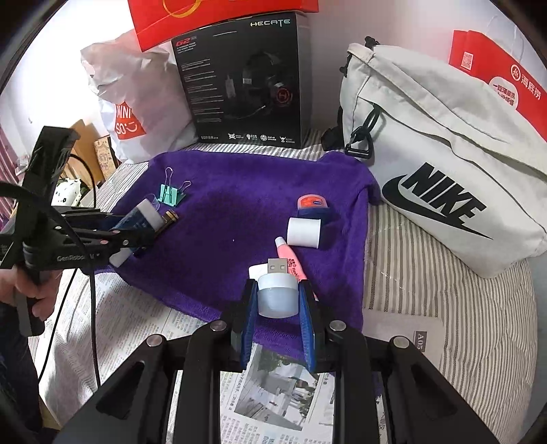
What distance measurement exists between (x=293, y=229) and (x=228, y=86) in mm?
253

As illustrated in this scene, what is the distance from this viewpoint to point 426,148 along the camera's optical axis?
15.7cm

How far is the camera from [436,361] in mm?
124

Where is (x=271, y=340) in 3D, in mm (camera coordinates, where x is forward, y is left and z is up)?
(134, 4, -76)

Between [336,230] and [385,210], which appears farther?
[385,210]

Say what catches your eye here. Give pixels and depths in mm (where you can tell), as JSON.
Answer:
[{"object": "red paper bag", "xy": [499, 78]}, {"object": "grey Nike bag", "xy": [444, 153], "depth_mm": 147}, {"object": "striped bed cover", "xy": [427, 273], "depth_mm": 188}, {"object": "small white USB light", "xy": [276, 290], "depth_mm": 103}, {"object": "black headset box", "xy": [246, 85], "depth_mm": 260}]

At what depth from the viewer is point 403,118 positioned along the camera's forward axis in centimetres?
16.5

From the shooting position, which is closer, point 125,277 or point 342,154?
point 125,277

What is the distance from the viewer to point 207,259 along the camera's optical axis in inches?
8.45

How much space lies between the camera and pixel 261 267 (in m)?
0.176

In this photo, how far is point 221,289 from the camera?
0.634 feet

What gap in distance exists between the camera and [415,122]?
159 millimetres

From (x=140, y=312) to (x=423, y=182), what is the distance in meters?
0.332

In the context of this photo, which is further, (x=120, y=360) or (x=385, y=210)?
(x=385, y=210)

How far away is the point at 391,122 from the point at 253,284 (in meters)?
0.203

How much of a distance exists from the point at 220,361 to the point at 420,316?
186 mm

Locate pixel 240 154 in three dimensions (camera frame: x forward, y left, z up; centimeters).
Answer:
(27.2, 5.2, 10.7)

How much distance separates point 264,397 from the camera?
0.446 feet
